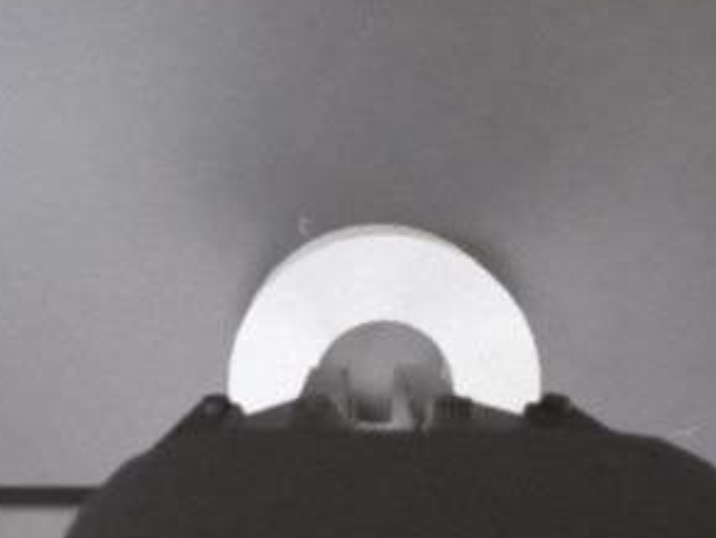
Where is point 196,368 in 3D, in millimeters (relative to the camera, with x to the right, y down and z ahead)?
(-41, 25, 192)

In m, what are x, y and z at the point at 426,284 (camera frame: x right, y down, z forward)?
(0.015, 0.003, 0.171)

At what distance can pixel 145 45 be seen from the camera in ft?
0.580

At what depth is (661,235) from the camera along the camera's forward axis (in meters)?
0.190

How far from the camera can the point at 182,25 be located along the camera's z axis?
17.6 centimetres

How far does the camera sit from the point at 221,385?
0.633ft

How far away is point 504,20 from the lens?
0.588ft

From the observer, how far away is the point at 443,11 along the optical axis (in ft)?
0.585

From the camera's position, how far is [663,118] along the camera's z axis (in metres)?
0.185

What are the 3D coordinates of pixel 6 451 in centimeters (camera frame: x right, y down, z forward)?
(-9.2, 4.8, 19.4)

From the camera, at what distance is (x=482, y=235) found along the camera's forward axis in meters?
0.188

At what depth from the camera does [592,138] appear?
0.185 metres
